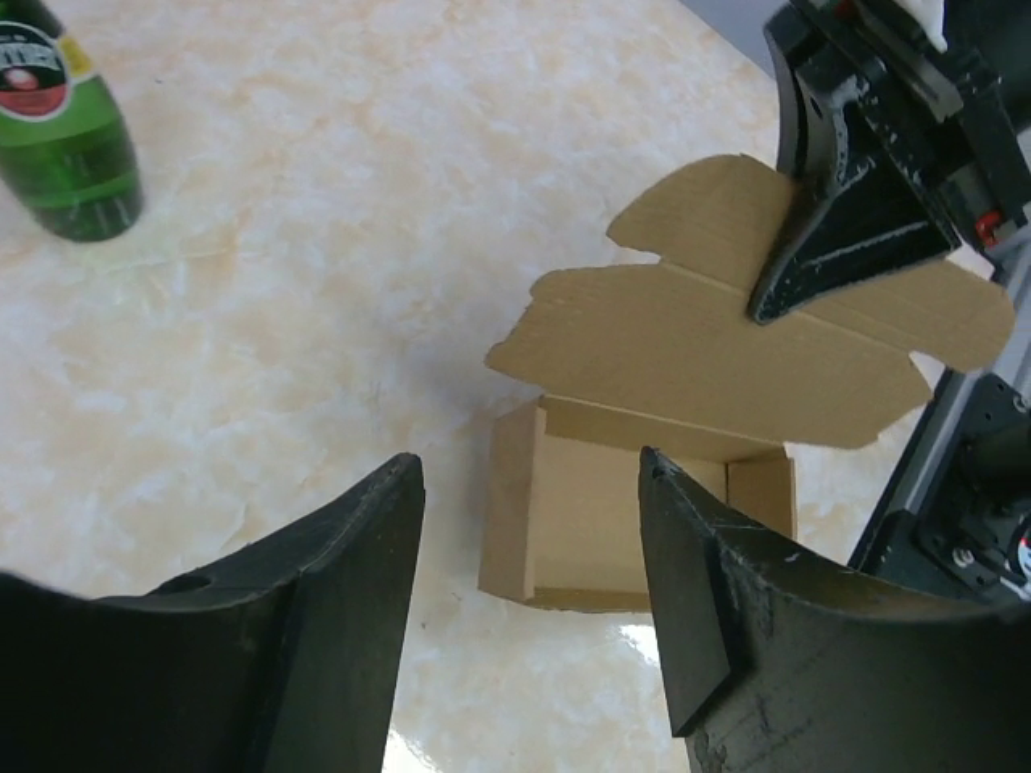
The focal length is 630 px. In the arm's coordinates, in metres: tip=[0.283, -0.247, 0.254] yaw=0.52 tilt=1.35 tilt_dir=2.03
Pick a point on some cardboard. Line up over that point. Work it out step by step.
Cardboard: at (646, 355)
Going straight down, the gripper lands at: (423, 604)
Offset right in the image ≈ 0.079 m
Offset up in the image ≈ 0.094 m
Image right, in the arm's axes = (cos(yaw), sin(yaw)) = (cos(0.52), sin(0.52)) = (0.868, 0.497)
Image up, in the arm's axes = (-sin(yaw), cos(yaw)) = (-0.497, 0.868)
Move = offset right * image right + offset up * image up = 0.079 * (0.868, 0.497) + 0.094 * (-0.497, 0.868) = (0.022, 0.121) m
New position = tip + move = (0.283, -0.247) + (0.022, 0.121) = (0.305, -0.126) m
Length of the move = sqrt(0.022^2 + 0.121^2) = 0.123 m
Lined up before moving (within 0.02 m)? 0.123 >= 0.02, so no
